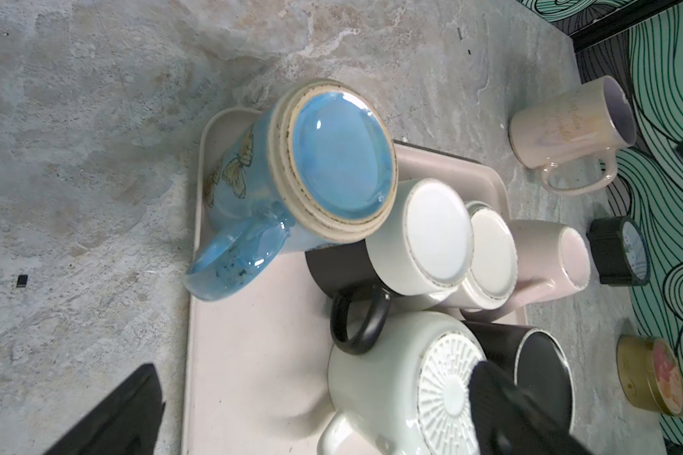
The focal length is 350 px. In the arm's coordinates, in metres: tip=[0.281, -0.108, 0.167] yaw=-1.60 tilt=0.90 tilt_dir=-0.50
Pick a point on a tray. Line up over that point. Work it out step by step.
Tray: pixel (257, 403)
Going straight down, the gripper lands at: (189, 333)
Offset right in the picture ≈ 0.050 m
Offset up in the picture ≈ -0.045 m
Picture right, in the arm's axes = (cos(yaw), sin(yaw)) = (cos(-1.60), sin(-1.60)) = (-0.029, -1.000)
Picture up, in the arm's axes = (-sin(yaw), cos(yaw)) = (1.000, -0.029)
Move = offset right × picture right + offset up × picture up = 0.050 × (-0.029, -1.000) + (-0.045) × (1.000, -0.029) = (-0.046, -0.049) m
Target = tip + move = (0.281, -0.108) + (-0.046, -0.049) = (0.235, -0.157) m
Length of the move = √((-0.046)² + (-0.049)²) = 0.067 m
Lined up already (within 0.02 m)? 0.067 ≥ 0.02, so no
